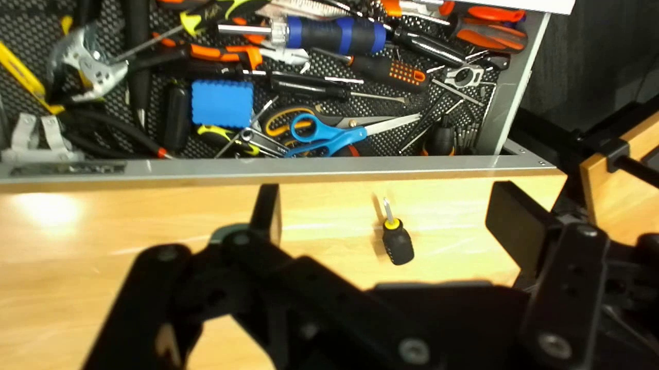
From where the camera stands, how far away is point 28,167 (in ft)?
1.290

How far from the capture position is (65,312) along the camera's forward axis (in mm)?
427

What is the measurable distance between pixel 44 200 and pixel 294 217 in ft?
0.829

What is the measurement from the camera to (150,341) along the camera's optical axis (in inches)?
3.00

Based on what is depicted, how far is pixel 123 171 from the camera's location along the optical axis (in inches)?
16.19

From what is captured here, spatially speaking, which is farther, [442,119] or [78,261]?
[442,119]

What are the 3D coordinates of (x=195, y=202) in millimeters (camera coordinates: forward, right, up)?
(408, -149, -24)

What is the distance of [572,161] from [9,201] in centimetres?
108.5

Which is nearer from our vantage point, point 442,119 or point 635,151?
point 442,119

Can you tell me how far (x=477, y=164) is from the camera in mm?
531

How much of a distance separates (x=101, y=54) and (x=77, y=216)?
0.562 ft

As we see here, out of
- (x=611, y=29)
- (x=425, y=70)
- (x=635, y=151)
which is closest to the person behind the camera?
(x=425, y=70)

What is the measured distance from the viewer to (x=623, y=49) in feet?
4.750

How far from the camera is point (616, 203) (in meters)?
0.897

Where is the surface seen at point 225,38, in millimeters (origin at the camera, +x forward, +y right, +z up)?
(428, -122, 162)

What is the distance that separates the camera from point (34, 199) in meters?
0.365

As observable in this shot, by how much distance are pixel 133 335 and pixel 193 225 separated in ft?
1.184
